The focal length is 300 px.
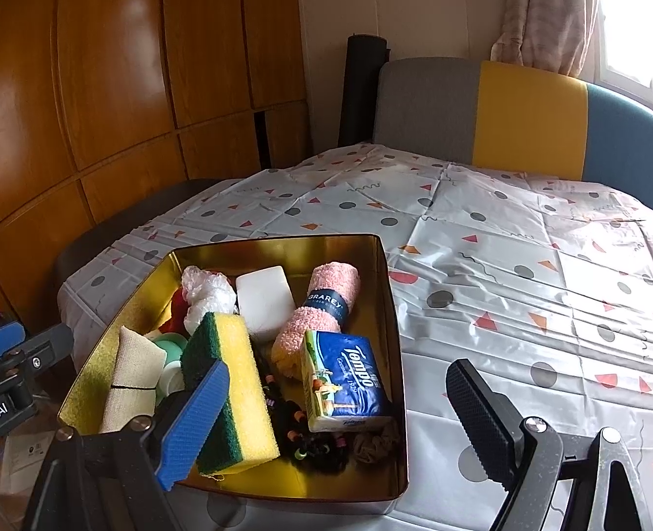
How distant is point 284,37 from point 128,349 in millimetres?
1494

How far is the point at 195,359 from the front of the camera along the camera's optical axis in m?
0.188

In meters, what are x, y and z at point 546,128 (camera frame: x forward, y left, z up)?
(0.671, -0.673, 0.435)

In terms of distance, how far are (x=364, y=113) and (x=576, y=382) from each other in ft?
3.775

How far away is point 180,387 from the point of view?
0.210 metres

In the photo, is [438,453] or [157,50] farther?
[157,50]

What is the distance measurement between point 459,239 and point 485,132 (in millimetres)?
620

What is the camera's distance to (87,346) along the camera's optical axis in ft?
0.970

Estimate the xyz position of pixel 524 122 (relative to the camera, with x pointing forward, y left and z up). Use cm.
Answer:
(71.0, -61.0, 45.6)

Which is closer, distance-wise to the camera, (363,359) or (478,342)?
(363,359)

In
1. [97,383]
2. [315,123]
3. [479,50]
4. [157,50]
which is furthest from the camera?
[315,123]

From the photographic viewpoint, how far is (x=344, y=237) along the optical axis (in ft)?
1.124

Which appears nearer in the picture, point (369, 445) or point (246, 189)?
point (369, 445)

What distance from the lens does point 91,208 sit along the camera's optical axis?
0.701 meters

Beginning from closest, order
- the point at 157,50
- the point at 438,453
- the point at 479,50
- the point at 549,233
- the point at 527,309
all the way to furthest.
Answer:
the point at 438,453
the point at 527,309
the point at 549,233
the point at 157,50
the point at 479,50

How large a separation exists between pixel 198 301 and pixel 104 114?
83.1cm

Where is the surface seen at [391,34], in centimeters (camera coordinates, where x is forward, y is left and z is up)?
(100.8, -27.0, 101.8)

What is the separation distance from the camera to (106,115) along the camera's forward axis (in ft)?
2.115

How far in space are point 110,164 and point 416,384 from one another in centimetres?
98.4

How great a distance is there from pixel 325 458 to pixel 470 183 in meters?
0.586

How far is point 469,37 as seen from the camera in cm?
84.4

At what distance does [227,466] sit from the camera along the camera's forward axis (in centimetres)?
14.1

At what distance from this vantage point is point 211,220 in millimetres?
563
